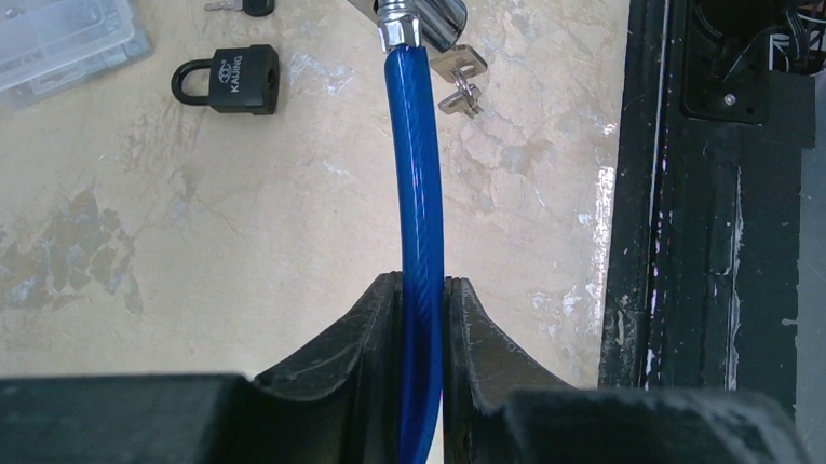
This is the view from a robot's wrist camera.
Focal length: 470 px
| the small key at (257, 2) distance to camera | 41.3 centimeters |
| the small key at (257, 2) → the black padlock at (242, 67) length | 7.7 centimeters |
| width across the black padlock | 5.4 centimeters |
| the black padlock span | 9.2 centimeters |
